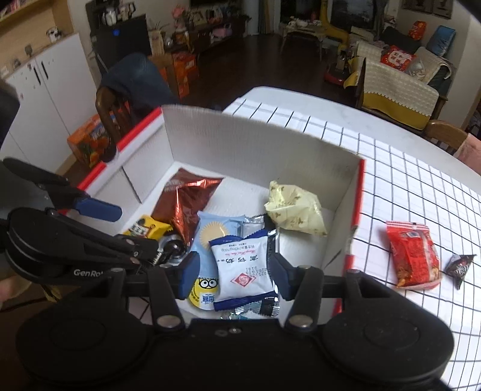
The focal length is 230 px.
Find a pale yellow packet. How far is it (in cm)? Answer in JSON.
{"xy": [294, 209], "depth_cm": 24.7}
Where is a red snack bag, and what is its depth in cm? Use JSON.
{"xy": [186, 194], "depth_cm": 26.4}
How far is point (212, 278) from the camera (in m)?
0.239
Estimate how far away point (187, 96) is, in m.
1.913
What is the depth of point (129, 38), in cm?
139.4
